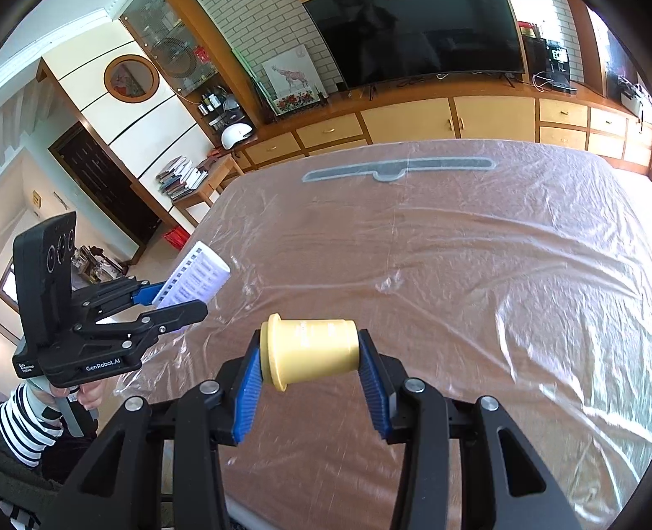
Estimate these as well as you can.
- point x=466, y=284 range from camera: 19 cm
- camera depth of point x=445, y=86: 118 cm
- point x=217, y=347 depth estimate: 25 cm
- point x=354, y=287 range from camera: 23 cm
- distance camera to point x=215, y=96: 180 cm
